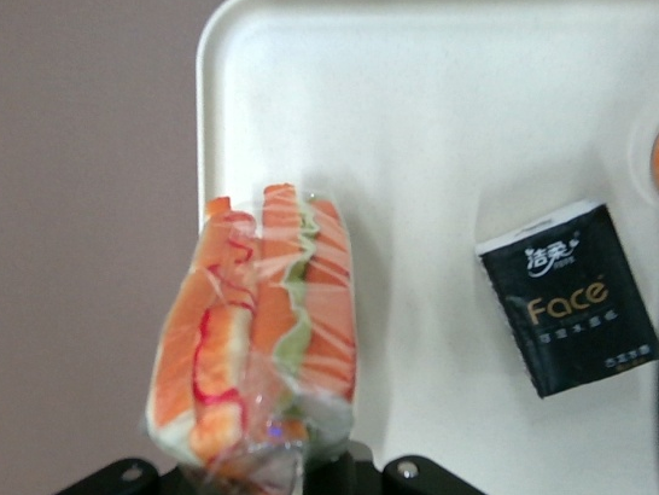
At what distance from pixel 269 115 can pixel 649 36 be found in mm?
168

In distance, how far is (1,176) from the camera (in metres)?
0.252

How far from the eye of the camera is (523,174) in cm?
21.6

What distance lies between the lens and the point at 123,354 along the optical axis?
262 millimetres

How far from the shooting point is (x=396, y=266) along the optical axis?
0.231 m

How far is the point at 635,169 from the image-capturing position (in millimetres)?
210

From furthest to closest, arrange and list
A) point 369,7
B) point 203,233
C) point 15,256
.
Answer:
point 15,256 → point 369,7 → point 203,233

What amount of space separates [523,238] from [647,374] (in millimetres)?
103

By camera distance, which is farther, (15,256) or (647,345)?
(15,256)

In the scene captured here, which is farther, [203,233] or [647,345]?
[647,345]

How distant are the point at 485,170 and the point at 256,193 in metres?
0.111

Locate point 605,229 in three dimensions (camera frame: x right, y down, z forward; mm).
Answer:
(111, -7, 189)

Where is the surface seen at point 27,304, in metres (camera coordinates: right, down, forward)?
(-0.177, 0.034, 0.265)

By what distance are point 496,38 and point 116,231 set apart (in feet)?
0.692

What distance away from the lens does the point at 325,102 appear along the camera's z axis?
8.72 inches

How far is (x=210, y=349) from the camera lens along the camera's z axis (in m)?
0.105

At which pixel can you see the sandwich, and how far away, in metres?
[257,328], 0.110 metres

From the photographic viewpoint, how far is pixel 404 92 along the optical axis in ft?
0.710
